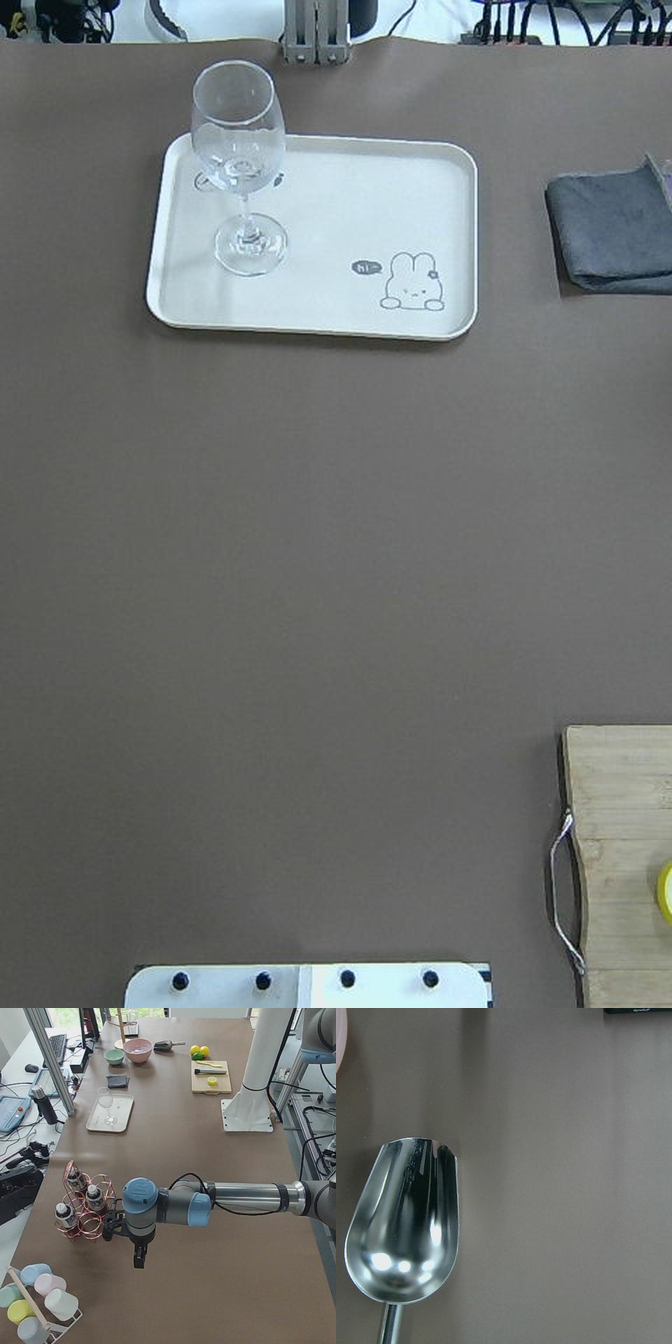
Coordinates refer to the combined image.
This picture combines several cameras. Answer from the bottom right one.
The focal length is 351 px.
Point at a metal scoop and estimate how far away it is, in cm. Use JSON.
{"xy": [402, 1222], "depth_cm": 32.0}
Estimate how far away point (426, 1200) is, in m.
0.327
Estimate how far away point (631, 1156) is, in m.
0.354
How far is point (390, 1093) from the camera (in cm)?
34.4
